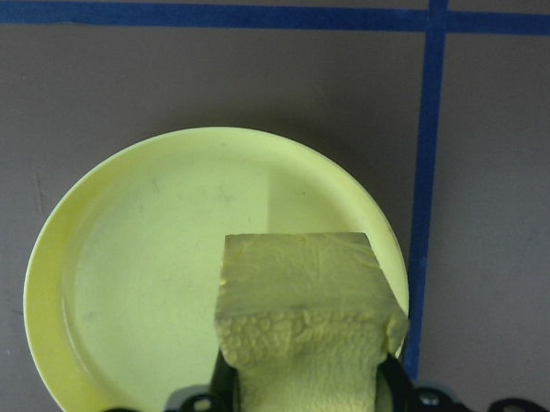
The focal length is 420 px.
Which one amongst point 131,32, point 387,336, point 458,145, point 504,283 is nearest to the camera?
point 387,336

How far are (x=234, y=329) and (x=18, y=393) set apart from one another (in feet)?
0.567

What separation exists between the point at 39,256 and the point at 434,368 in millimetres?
218

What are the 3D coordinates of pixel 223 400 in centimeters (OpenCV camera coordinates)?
(-1.4, 5.4, 11.7)

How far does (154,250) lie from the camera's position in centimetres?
21.1

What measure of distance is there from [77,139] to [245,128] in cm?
7.9

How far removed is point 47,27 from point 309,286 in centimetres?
16.2

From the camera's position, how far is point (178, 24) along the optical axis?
0.625 feet

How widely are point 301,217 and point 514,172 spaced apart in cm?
11.4

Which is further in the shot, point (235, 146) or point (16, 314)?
point (16, 314)

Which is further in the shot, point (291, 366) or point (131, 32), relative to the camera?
point (131, 32)

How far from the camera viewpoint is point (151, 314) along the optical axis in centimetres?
21.9

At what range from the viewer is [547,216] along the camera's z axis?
0.228m

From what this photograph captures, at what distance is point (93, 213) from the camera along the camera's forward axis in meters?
0.202

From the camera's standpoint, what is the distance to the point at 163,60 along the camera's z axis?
0.194 m

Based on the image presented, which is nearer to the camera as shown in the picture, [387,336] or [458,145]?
[387,336]

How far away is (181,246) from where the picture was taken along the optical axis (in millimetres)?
212

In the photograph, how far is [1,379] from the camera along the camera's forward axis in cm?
22.2

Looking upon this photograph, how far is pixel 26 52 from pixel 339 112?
14.5 cm

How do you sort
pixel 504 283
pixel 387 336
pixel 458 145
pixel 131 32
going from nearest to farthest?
pixel 387 336 → pixel 131 32 → pixel 458 145 → pixel 504 283

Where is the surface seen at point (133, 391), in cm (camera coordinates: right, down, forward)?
(-7.5, 9.9, 22.6)

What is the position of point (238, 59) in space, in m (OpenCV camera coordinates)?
(-0.017, -0.068, 0.196)

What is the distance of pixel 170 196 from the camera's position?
0.205m
